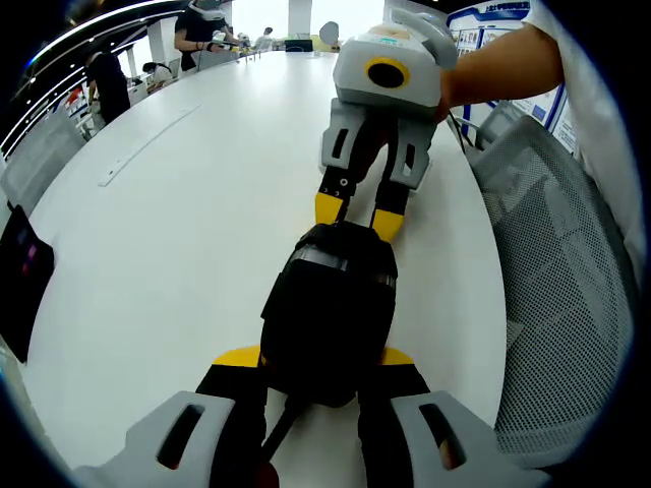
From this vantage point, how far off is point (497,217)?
About 9.5 in
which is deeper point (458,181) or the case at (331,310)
Point (458,181)
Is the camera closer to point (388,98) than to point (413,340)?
Yes
